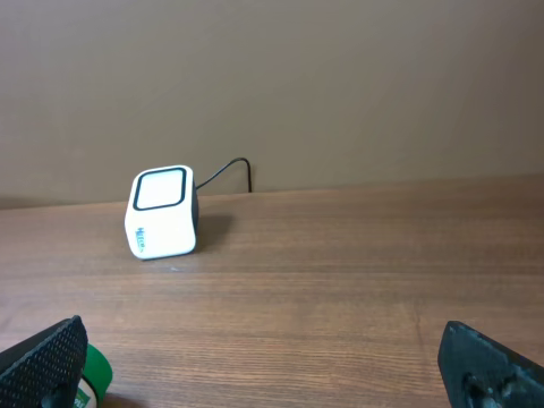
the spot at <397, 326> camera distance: 33.3 cm
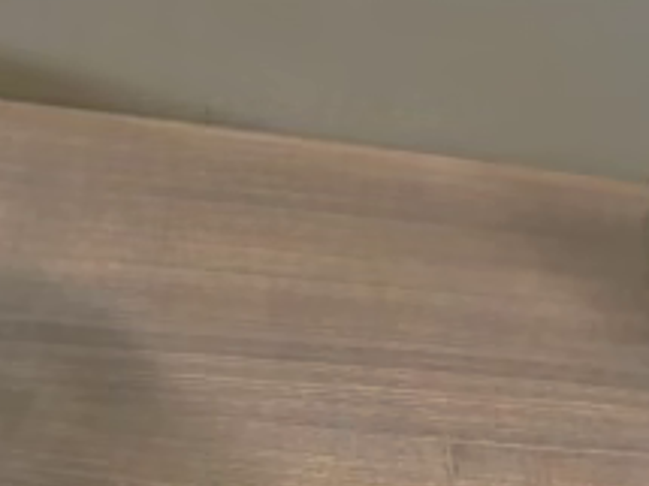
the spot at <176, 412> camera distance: 37.7 cm
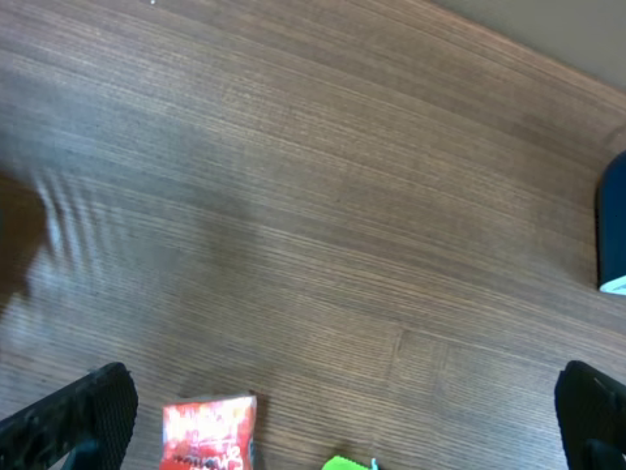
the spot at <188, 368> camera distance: 27.7 cm
